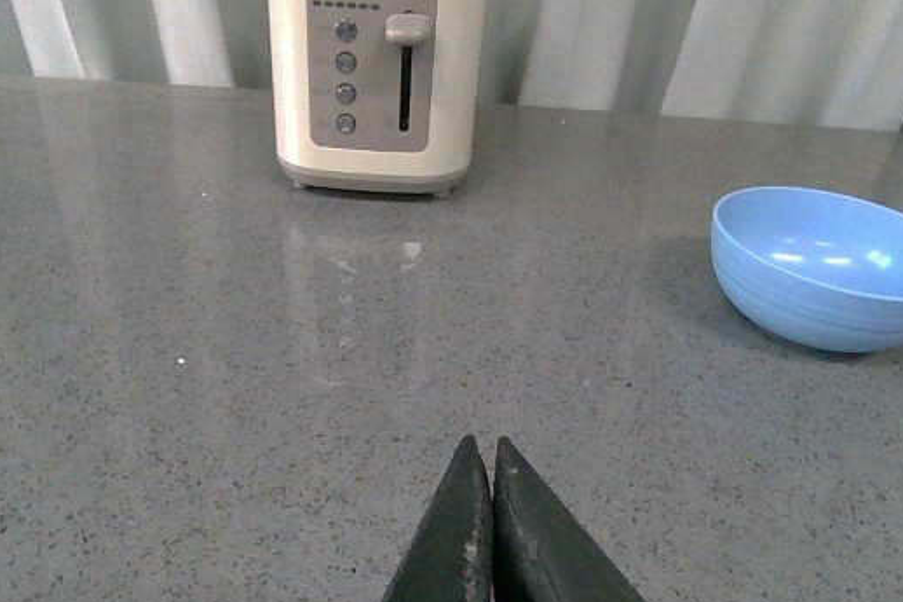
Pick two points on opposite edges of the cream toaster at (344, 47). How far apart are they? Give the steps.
Physical size: about 14.2 cm
Edge pixels: (270, 43), (479, 55)
Size in pixels = sqrt((479 - 270)^2 + (55 - 43)^2) = 209 px
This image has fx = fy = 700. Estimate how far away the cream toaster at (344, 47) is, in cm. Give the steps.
Distance = focal length * physical size / size in pixels = 700 * 14.2 / 209 = 47.6 cm
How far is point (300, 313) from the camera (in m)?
0.396
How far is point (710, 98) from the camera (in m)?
0.747
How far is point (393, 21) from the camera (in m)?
0.433
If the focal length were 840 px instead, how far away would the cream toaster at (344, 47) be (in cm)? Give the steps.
Distance = focal length * physical size / size in pixels = 840 * 14.2 / 209 = 57.1 cm
